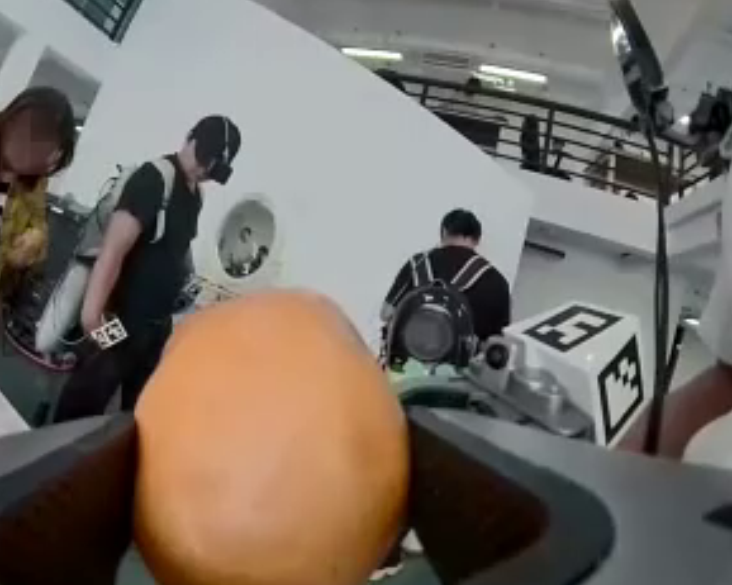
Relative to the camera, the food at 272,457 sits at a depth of 7.0 cm.
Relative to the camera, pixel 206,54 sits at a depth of 267.0 cm.
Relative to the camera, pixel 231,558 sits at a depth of 6.5 cm.
